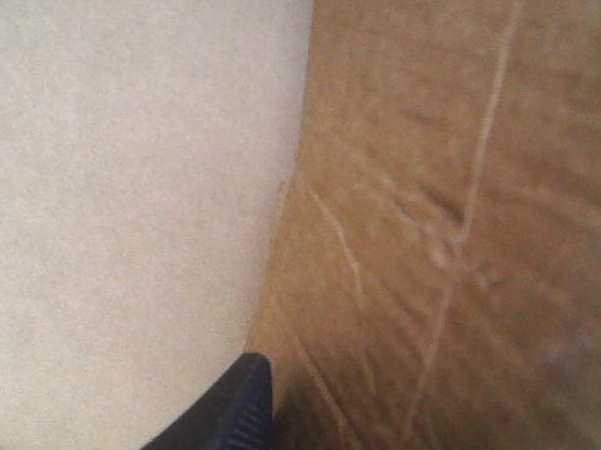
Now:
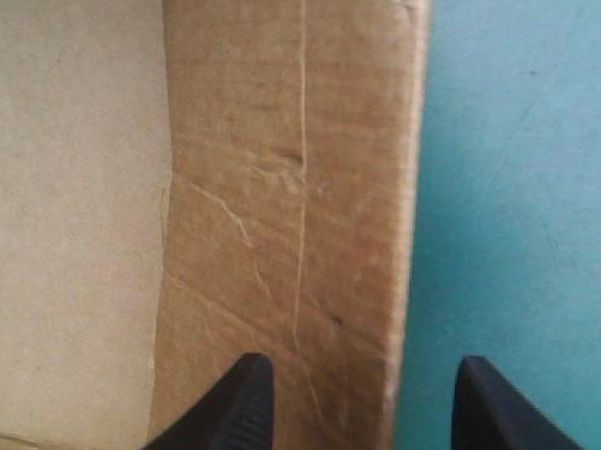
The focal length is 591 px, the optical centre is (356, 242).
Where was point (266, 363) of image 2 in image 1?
on the gripper
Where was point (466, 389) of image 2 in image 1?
on the gripper
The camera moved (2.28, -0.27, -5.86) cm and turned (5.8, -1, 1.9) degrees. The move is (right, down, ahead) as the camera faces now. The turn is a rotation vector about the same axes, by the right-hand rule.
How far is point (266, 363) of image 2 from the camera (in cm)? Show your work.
In image 1: it moves with the camera, so can't triangulate
Estimated depth ~ 11.3 cm
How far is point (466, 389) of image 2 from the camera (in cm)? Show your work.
In image 1: it moves with the camera, so can't triangulate
Estimated depth ~ 10.8 cm
